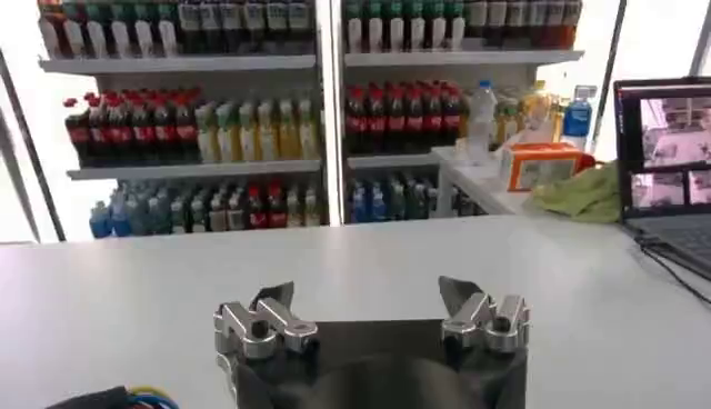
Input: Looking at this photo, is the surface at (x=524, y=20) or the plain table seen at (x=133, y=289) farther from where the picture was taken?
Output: the surface at (x=524, y=20)
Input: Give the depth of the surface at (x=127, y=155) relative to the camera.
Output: 1296 millimetres
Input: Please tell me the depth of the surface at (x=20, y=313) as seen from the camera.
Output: 431 millimetres
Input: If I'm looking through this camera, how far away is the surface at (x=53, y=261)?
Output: 545 millimetres
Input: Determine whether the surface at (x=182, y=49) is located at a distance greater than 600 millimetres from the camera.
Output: yes
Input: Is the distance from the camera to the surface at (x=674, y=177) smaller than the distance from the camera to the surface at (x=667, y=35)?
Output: yes
